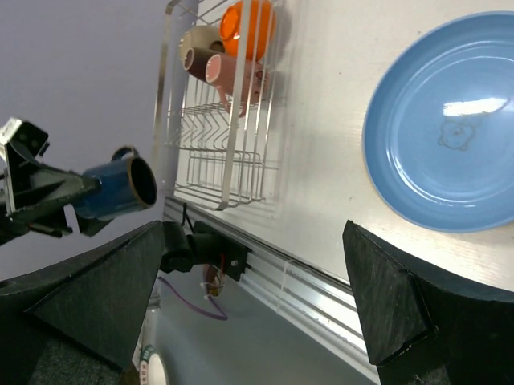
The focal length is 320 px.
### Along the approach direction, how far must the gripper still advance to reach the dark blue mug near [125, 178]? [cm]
14.8

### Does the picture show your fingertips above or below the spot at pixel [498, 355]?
above

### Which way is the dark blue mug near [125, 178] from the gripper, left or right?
left

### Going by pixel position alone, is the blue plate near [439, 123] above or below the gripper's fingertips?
above

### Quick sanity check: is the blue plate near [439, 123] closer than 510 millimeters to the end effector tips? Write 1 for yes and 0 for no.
1

